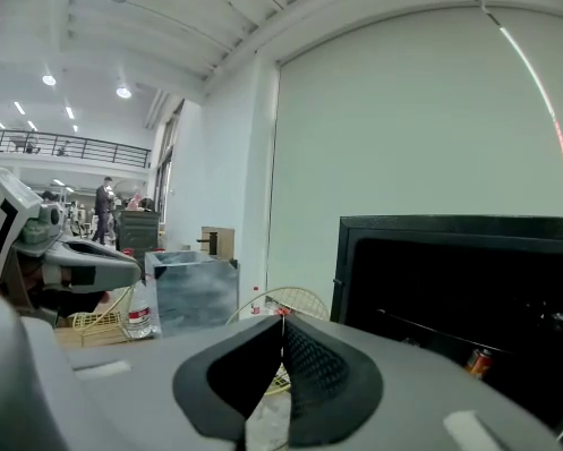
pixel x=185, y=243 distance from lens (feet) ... 6
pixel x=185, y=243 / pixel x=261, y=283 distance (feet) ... 4
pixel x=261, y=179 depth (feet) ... 4
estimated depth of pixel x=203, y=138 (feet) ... 5
